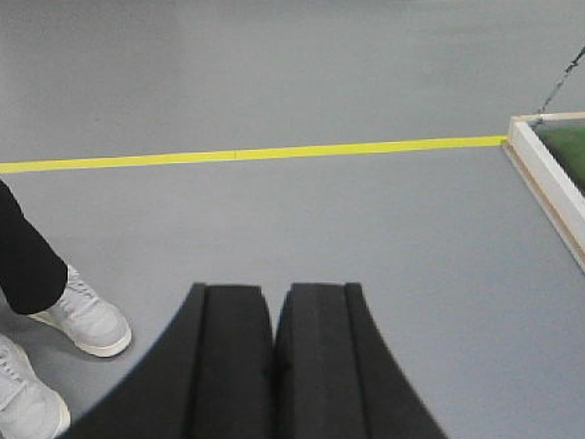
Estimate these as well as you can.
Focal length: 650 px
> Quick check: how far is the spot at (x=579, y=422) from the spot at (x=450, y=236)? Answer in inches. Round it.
About 20 inches.
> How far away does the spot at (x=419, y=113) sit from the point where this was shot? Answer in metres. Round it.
The depth is 2.03 metres.
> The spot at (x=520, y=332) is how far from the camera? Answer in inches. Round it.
I'd estimate 51 inches.
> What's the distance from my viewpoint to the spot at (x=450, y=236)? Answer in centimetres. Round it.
About 154 centimetres.
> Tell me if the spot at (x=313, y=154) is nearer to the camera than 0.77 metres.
Nope
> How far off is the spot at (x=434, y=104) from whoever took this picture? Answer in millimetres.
2077 millimetres from the camera.
